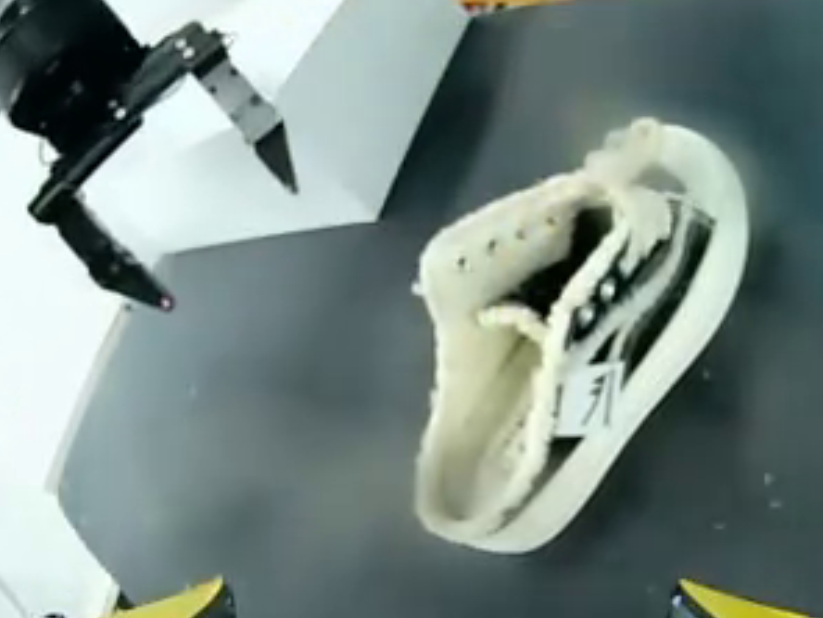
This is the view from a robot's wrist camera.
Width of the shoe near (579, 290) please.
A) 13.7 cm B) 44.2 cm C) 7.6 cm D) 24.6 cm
A
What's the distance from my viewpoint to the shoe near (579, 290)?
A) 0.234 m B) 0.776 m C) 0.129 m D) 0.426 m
A
